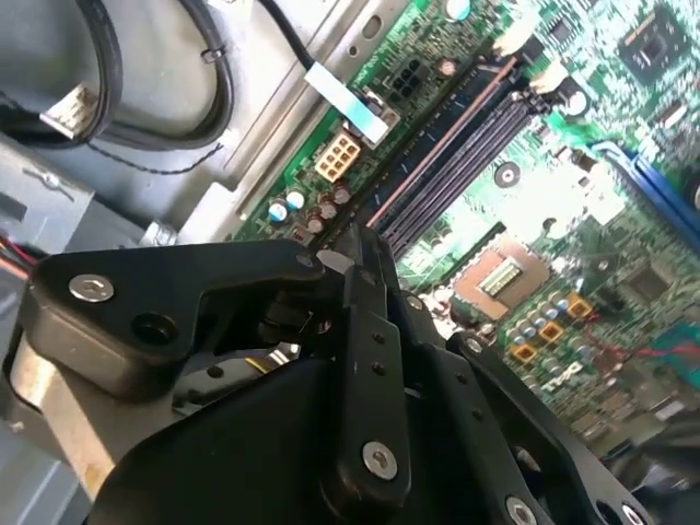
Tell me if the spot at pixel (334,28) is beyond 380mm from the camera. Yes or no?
no

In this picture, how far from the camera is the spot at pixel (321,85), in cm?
16.1

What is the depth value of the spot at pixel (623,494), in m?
0.082

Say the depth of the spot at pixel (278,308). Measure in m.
0.106

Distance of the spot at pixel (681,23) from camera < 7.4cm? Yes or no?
no

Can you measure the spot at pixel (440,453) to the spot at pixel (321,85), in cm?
13.4

